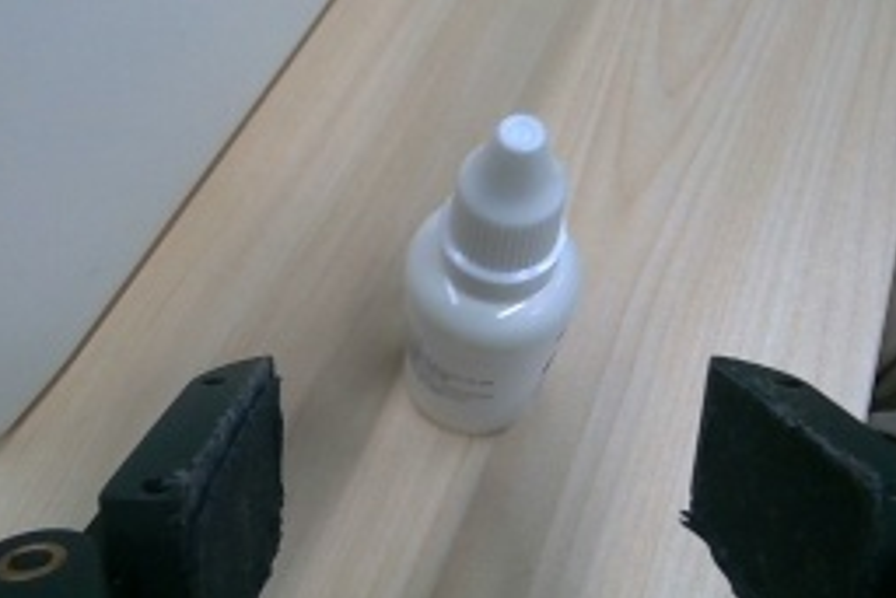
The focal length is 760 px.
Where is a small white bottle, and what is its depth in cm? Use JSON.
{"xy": [491, 253], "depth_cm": 11.6}
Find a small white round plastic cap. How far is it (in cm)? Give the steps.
Position in the image: (509, 201)
Edge pixels: (501, 274), (516, 117)
Apparent size = √((516 - 501)² + (274 - 117)²) = 158 px
True size ≈ 2.4 cm
Depth = focal length × true size / apparent size = 760 × 2.4 / 158 = 11.5 cm
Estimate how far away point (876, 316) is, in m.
0.190
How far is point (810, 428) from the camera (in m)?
0.080
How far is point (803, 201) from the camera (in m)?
0.203
